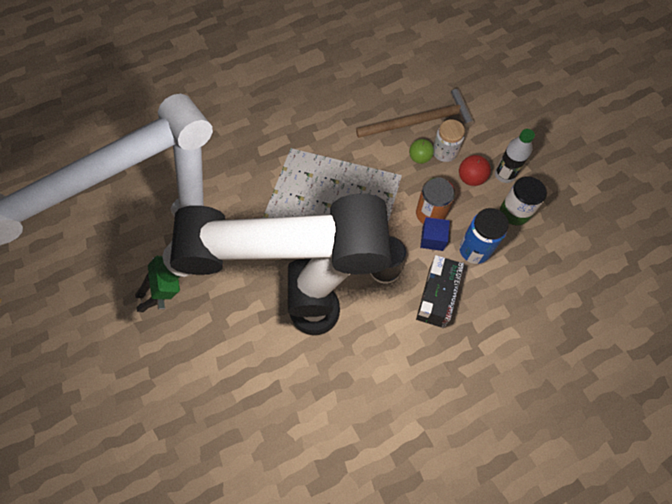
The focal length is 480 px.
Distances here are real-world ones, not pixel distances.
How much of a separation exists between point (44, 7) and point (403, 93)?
1.133m

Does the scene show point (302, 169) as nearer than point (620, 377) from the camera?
No

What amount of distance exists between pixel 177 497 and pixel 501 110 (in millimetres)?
1193

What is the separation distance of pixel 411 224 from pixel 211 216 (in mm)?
528

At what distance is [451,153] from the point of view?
1.182 m

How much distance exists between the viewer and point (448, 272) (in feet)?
3.366

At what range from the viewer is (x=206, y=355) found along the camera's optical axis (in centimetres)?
104.6

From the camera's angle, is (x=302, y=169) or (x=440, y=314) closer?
(x=440, y=314)

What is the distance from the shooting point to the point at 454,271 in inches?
40.41

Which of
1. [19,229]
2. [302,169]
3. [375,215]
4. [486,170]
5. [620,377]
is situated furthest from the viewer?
[302,169]

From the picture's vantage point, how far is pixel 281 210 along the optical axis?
118.0cm

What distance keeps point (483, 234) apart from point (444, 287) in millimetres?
136

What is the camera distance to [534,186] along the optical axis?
1065 millimetres

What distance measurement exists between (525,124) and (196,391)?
41.15 inches

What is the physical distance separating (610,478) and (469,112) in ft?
2.905

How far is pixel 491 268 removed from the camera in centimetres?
111.0

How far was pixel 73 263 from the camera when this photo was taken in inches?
44.77

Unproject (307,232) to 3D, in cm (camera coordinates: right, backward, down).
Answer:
(-4.1, -70.6, -2.9)

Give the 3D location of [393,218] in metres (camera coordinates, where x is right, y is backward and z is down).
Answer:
(0.140, -1.164, -0.081)

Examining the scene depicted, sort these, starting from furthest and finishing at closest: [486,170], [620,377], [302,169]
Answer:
[302,169] → [486,170] → [620,377]

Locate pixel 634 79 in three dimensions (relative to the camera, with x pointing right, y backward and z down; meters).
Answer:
(0.818, -1.313, -0.473)

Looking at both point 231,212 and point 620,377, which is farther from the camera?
point 231,212

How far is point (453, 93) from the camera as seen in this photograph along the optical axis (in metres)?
1.278
